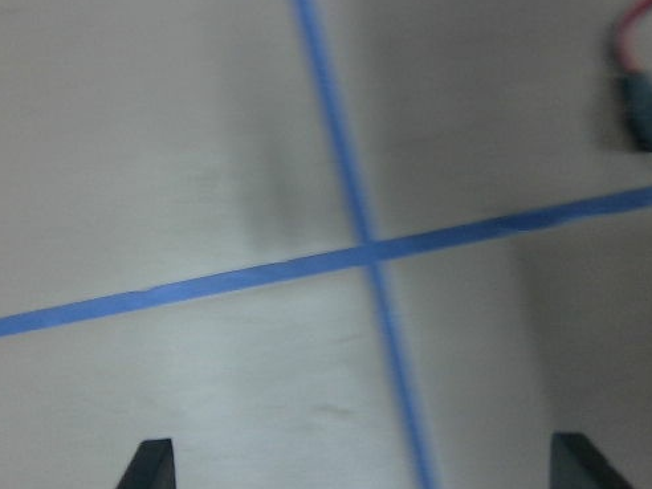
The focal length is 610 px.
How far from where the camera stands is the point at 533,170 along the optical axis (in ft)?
0.97

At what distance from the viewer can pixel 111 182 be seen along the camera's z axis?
0.989ft

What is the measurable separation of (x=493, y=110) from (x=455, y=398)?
0.470ft

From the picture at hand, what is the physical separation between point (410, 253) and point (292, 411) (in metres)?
0.10

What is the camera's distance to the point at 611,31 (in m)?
0.29

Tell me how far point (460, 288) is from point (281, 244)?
91mm

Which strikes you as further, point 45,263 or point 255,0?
point 45,263

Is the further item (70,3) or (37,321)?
(37,321)

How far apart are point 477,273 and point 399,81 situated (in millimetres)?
101

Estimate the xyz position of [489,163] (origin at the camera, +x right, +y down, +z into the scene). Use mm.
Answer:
(79, -39, 296)

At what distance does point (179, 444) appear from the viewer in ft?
1.04

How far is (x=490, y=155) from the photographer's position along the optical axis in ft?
0.97

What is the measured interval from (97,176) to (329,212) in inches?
4.59

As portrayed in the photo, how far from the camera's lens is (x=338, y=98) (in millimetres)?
292

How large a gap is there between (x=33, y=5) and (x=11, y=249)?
0.12m

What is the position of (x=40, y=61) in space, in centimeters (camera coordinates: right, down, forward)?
(-14.0, -9.0, 29.5)

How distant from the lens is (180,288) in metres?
0.31

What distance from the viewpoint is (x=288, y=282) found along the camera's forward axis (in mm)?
306

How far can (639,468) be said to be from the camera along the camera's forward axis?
0.32 m

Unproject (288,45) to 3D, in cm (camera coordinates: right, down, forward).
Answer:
(-1.8, -9.5, 28.9)
